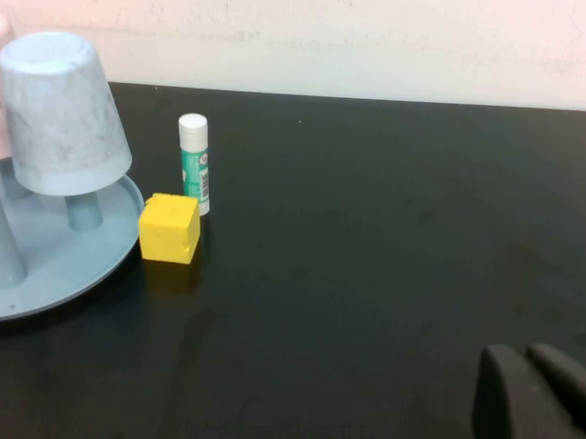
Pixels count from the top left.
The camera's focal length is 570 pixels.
What distance separates the surface at (36, 322) from the camera? Write numbers in words.

Three hundred nine millimetres

Estimate the distance from the camera to the surface at (453, 285). Write numbers in words.

Three hundred fifty-five millimetres

What is the distance between the camera and the surface at (400, 302)? Write numbers in words.

Three hundred forty millimetres

How far is the surface at (542, 363) from the surface at (469, 260)? Write numbers in words.

Two hundred eighty millimetres

How far does the surface at (414, 419) sit from the surface at (429, 26)? Write numbers in words.

Three hundred forty-one millimetres

Is the surface at (469, 260) farther from the camera than the surface at (414, 419), or is it the other way around?

The surface at (469, 260)

Can you tell how far the surface at (542, 363) is from the camera? Write numbers in words.

One hundred two millimetres

